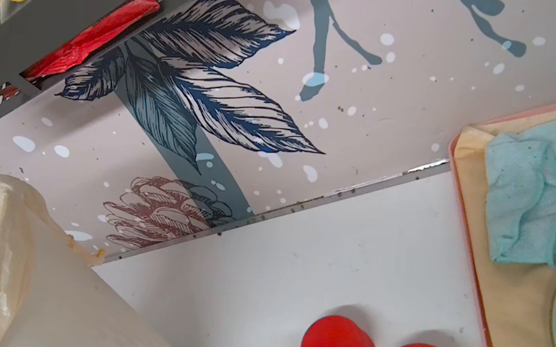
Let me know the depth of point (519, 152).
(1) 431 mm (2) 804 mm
(1) 431 mm

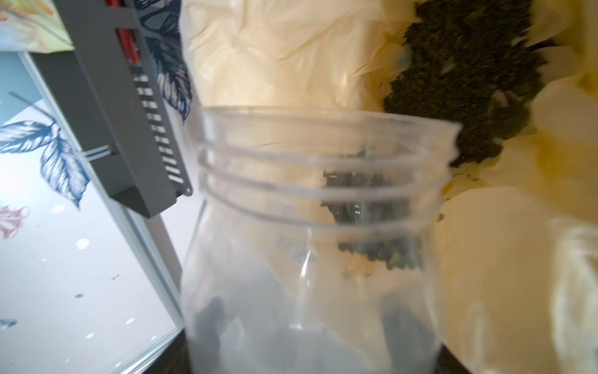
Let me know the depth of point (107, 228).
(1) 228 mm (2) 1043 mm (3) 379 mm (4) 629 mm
(3) 379 mm

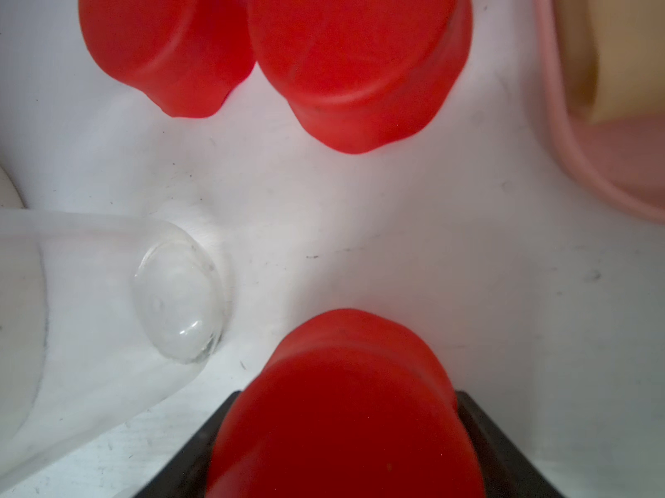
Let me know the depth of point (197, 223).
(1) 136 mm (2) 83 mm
(1) 136 mm

